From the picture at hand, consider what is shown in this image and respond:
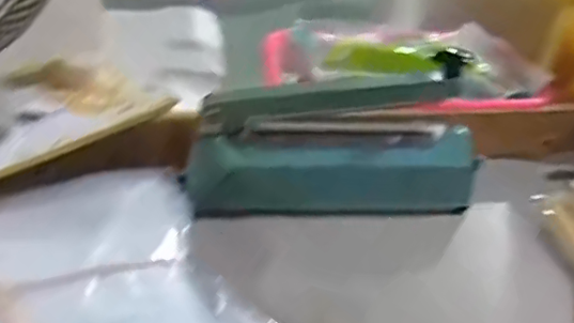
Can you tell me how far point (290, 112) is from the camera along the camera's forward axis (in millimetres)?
644

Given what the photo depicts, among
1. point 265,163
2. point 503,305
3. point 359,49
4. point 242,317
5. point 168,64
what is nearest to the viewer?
point 242,317

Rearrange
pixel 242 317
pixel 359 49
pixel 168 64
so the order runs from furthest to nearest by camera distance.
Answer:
pixel 168 64 → pixel 359 49 → pixel 242 317

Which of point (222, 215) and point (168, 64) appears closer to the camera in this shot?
point (222, 215)

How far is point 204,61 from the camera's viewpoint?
1.555m

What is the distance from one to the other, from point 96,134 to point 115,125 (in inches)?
0.88

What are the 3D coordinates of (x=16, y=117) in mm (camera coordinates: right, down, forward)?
(-282, -46, 661)

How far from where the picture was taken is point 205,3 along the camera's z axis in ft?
8.887

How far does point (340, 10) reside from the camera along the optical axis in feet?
8.318

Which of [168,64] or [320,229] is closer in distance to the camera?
[320,229]

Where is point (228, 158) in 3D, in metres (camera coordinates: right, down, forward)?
(-0.060, -0.003, 0.642)

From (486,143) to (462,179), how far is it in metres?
0.139

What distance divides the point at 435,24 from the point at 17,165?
35.59 inches

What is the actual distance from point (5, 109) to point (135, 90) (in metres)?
0.139

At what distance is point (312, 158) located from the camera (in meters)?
0.657

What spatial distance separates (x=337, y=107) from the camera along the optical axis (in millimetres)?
651

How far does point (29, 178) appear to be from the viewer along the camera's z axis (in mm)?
666

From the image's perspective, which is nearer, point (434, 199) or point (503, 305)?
point (503, 305)

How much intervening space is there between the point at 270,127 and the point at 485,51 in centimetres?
37.3

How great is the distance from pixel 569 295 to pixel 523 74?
384mm

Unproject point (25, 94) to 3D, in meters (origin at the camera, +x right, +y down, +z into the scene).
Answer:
(-0.279, -0.071, 0.675)

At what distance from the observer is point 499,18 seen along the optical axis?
120.4cm

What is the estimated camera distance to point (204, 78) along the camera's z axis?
1.494m
